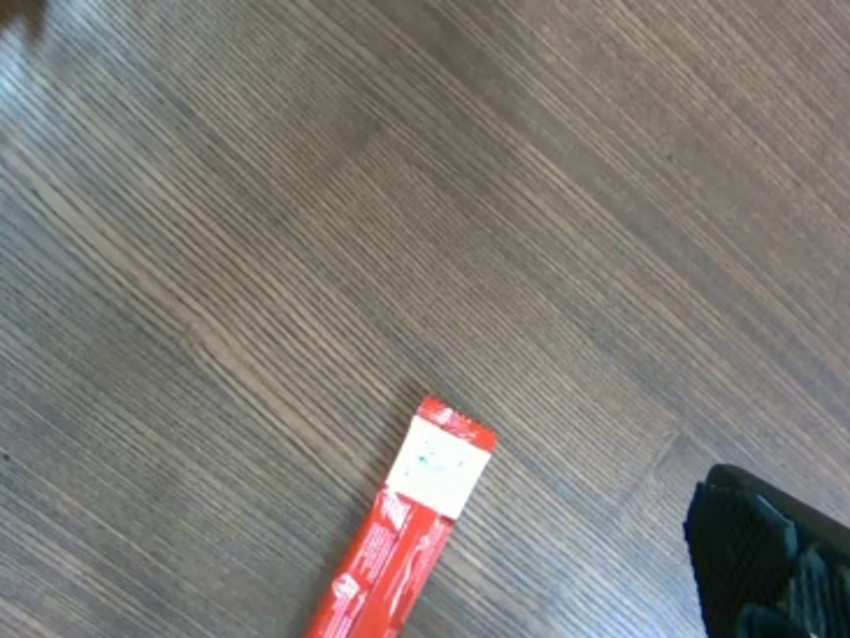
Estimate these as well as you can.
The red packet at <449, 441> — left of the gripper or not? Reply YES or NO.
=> NO
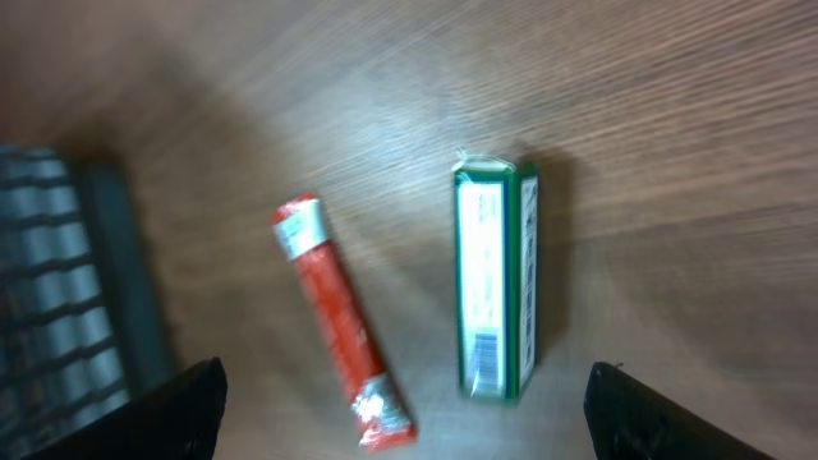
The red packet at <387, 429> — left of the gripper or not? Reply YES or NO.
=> YES
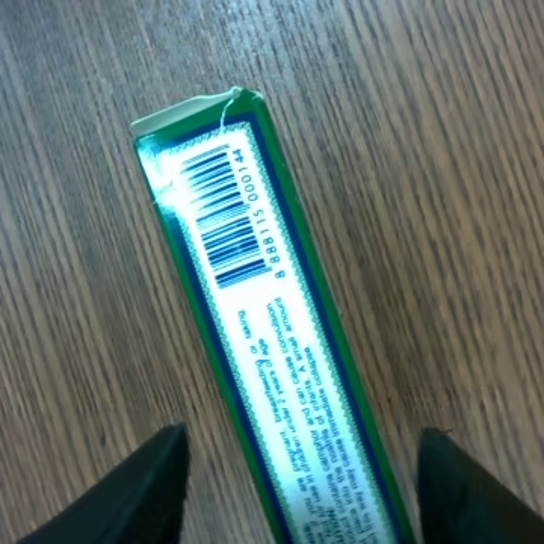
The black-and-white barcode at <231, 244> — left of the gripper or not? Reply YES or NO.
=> YES
